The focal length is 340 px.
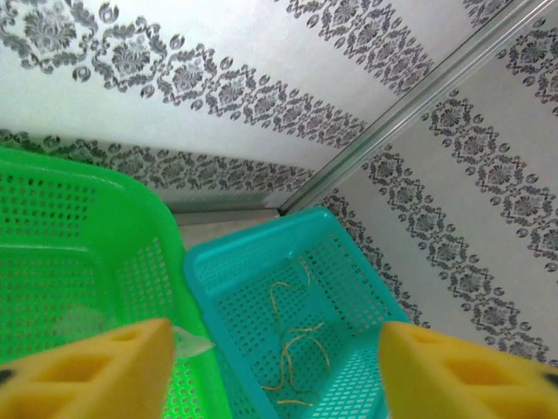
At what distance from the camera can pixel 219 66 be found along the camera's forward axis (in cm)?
33.5

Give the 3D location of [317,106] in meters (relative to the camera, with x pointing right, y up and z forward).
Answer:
(0.063, 0.149, 0.485)

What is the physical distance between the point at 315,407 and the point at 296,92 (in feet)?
1.315

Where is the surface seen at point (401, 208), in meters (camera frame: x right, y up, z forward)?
(0.232, 0.008, 0.619)

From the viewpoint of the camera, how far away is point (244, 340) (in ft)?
1.447

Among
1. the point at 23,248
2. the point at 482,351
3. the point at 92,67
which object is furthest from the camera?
the point at 23,248

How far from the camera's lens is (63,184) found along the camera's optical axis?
0.307 meters

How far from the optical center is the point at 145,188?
35.1 cm

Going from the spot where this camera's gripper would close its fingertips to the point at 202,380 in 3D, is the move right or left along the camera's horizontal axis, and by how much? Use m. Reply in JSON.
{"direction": "left", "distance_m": 0.058}

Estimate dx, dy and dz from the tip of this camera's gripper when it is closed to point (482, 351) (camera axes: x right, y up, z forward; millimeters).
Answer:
(44, 4, -20)

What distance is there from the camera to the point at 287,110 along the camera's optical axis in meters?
0.455

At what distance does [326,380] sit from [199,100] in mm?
407

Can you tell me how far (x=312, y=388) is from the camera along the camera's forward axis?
0.466 m

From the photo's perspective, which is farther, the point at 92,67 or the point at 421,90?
the point at 421,90

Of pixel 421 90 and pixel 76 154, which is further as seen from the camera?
pixel 421 90

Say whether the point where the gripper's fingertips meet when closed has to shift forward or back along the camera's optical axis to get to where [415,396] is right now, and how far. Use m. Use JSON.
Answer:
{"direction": "back", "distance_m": 0.021}

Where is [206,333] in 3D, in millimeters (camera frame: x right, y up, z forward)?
(-58, -104, 295)

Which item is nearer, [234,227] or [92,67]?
[92,67]

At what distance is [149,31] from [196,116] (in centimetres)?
11.7

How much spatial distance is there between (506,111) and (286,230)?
381mm

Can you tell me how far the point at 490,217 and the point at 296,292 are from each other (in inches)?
13.02

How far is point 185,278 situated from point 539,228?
0.509m

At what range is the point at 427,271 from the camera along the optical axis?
59.6 cm

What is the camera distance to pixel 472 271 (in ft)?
1.817

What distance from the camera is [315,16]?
341mm

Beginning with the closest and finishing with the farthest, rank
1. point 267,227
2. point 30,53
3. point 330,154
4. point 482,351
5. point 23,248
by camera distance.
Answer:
1. point 482,351
2. point 30,53
3. point 23,248
4. point 267,227
5. point 330,154

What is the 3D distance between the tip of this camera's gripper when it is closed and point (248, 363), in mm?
366
